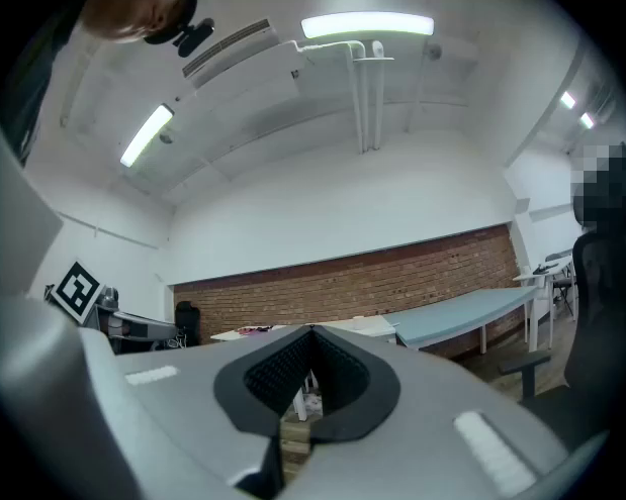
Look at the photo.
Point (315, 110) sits 1.47 m from the camera.
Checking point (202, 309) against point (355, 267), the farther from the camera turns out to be point (202, 309).
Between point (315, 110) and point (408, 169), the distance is 1.31 m.
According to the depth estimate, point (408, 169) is 1.50 m from the camera.
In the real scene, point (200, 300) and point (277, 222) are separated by 1.74 m, point to point.
